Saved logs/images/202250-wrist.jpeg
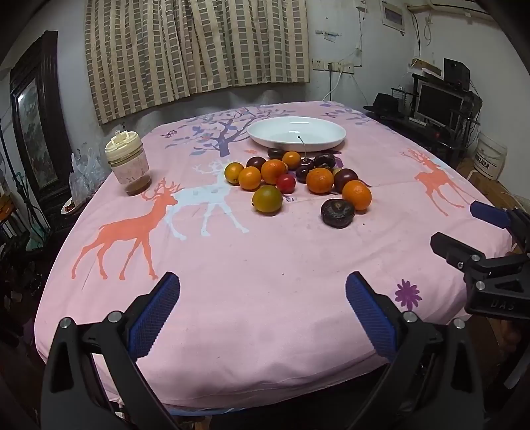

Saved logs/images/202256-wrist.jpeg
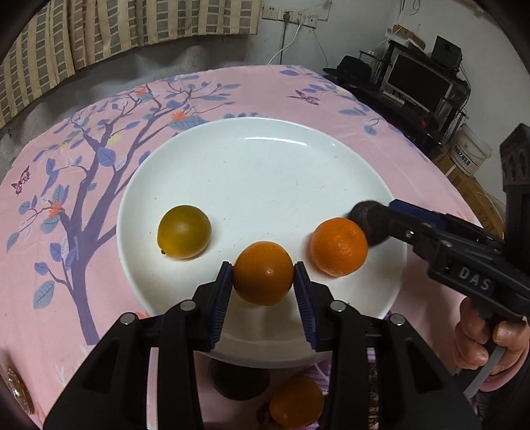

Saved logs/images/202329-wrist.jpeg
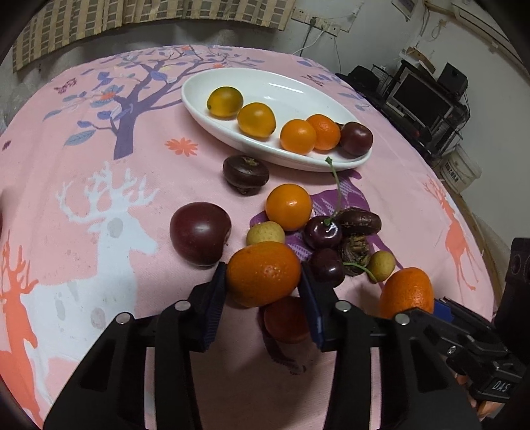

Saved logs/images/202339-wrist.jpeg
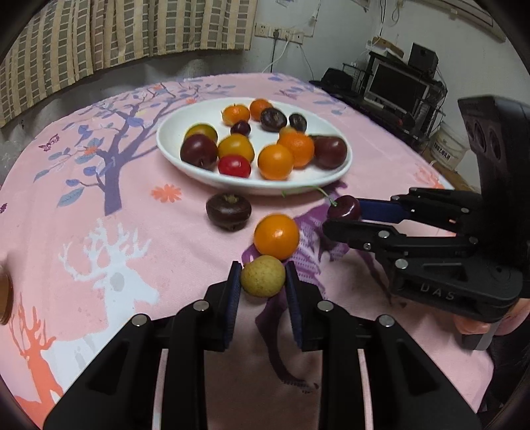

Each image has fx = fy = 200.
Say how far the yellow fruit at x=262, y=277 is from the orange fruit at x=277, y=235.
4.4 cm
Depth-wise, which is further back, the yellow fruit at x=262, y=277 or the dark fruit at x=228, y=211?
the dark fruit
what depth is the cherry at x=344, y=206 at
14.6 cm
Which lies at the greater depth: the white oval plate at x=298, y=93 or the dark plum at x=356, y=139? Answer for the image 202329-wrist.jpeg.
the white oval plate
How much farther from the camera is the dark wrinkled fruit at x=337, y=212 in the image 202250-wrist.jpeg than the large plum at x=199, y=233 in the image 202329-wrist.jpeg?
14.2 cm
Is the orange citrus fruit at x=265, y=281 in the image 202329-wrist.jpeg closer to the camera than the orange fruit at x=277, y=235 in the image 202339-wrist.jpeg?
yes
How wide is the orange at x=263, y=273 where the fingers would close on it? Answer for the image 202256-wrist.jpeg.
3.4 cm
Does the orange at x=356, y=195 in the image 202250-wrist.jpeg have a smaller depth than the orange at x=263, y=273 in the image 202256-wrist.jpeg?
no
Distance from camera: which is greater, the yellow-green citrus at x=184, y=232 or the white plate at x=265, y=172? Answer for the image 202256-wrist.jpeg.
the white plate
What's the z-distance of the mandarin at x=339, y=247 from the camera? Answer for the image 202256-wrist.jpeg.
13.3 cm
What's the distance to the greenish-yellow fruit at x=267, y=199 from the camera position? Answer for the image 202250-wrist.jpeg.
27.3 cm
